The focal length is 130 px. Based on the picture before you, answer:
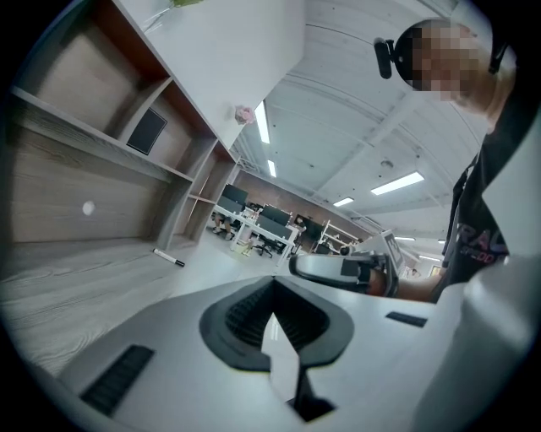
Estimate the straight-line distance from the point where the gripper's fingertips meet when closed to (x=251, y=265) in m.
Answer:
2.457

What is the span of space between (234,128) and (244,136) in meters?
3.017

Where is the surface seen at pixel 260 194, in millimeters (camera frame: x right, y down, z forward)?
(-402, -859, 4679)

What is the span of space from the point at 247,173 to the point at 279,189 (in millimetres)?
1419

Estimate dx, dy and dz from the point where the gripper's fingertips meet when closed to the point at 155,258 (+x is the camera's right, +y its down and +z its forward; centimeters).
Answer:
(-42.4, 9.5, 24.6)

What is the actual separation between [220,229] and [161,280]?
3113 mm

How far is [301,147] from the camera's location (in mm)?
2670

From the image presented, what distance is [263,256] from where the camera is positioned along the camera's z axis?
3.253 metres

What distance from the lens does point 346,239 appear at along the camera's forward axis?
446.1 cm

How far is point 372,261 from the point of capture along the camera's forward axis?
5.16 inches

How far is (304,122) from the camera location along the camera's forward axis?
1.916m

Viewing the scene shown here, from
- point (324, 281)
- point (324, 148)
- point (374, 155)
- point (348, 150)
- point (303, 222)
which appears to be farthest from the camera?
point (303, 222)

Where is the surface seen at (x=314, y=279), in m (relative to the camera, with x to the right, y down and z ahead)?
(0.044, 0.063, 0.119)

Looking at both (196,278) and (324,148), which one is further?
(324,148)

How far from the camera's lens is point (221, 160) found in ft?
2.216

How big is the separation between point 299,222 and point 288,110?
3.486 meters

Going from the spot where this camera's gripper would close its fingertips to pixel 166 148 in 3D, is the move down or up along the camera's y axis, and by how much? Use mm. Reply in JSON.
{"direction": "up", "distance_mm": 310}

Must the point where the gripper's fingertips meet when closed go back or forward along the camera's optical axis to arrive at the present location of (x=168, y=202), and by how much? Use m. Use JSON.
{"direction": "forward", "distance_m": 0.332}

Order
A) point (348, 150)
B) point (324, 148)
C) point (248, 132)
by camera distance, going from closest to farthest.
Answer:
1. point (348, 150)
2. point (324, 148)
3. point (248, 132)

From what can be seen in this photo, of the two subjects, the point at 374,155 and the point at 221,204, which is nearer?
the point at 374,155

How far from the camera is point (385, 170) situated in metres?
1.911

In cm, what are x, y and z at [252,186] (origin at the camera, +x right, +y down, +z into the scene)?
(-73.0, -119.8, 472.9)

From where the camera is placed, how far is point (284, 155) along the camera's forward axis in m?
3.374

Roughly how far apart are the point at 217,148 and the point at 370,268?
68.9 centimetres

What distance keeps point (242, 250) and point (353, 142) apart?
3.002 meters

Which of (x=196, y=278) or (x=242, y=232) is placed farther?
(x=242, y=232)

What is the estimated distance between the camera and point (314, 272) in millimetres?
118
